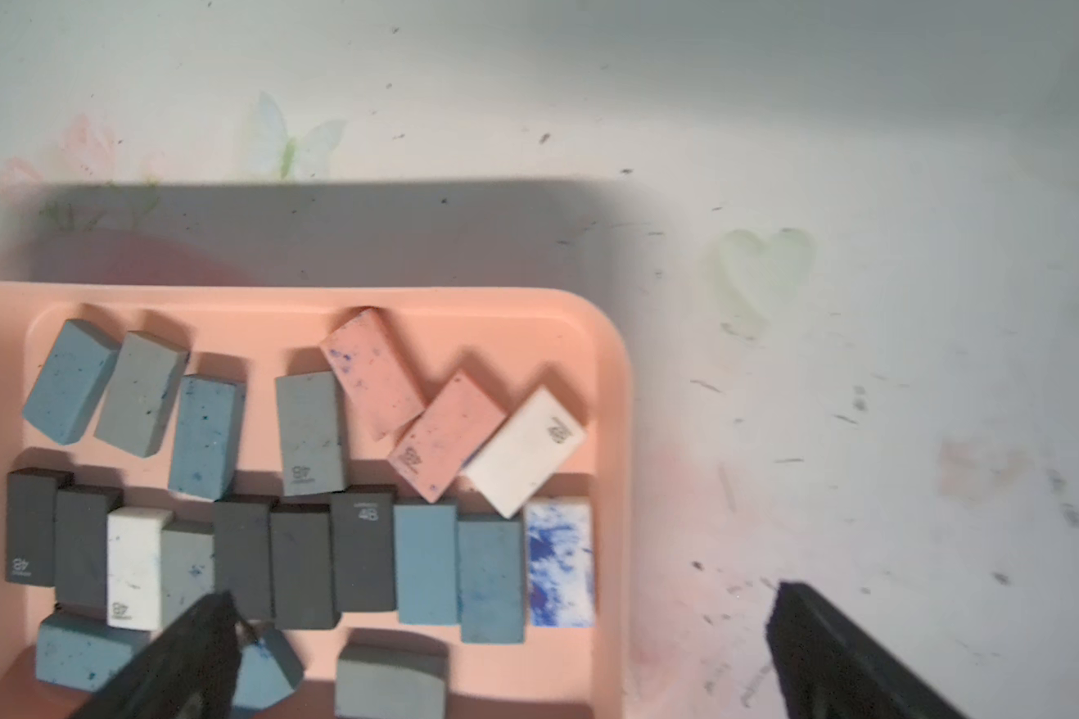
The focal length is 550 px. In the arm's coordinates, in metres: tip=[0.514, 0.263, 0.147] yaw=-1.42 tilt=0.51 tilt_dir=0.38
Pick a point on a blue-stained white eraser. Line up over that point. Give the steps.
Blue-stained white eraser: pixel (557, 519)
Going straight down, the gripper lands at: (530, 445)
Offset right in the picture: about 0.011 m
Offset up in the picture: about -0.026 m
Picture right, in the arm's axes = (cos(yaw), sin(yaw)) = (cos(-1.42), sin(-1.42)) = (0.150, -0.989)
Picture up, in the arm's axes = (-sin(yaw), cos(yaw)) = (0.989, 0.150)
Move = offset right * picture right + offset up * picture up = 0.011 * (0.150, -0.989) + (-0.026) * (0.989, 0.150) = (-0.024, -0.015) m
Goal = tip + move = (0.514, 0.263) + (-0.024, -0.015) = (0.490, 0.248) m
Distance to move = sqrt((-0.024)^2 + (-0.015)^2) = 0.028 m
Lined up before moving (within 0.02 m)? 0.028 >= 0.02, so no
